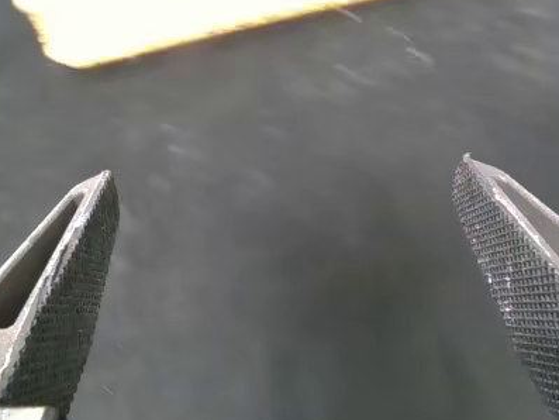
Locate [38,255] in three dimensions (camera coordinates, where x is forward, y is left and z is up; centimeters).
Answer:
(8.9, 4.9, -0.9)

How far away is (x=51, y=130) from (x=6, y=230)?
10.9 cm

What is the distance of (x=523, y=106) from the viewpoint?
0.427 meters

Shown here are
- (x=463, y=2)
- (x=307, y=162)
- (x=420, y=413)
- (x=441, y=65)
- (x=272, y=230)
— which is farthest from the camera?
(x=463, y=2)

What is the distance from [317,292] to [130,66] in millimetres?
304

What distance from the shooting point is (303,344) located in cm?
32.8

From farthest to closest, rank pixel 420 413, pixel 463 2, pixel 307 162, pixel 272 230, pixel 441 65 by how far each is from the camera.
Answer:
pixel 463 2 > pixel 441 65 > pixel 307 162 > pixel 272 230 > pixel 420 413

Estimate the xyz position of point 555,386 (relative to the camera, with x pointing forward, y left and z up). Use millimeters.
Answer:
(89, -52, -33)

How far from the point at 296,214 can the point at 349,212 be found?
4.4cm

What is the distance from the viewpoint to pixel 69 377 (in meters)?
0.089

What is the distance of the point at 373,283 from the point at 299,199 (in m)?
0.091

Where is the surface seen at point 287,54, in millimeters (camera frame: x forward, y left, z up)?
(465, -8, 160)

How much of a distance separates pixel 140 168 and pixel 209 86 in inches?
4.37

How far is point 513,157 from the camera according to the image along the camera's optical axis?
401 mm

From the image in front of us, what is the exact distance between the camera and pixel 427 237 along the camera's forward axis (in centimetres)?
36.6

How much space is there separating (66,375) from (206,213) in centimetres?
29.4

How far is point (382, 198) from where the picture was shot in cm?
38.4

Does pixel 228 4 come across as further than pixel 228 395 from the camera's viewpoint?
Yes

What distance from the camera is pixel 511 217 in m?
0.100

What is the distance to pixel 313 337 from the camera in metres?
0.331

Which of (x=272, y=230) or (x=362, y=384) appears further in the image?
(x=272, y=230)

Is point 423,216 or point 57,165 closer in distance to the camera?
point 423,216

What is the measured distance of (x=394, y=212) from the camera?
378 millimetres
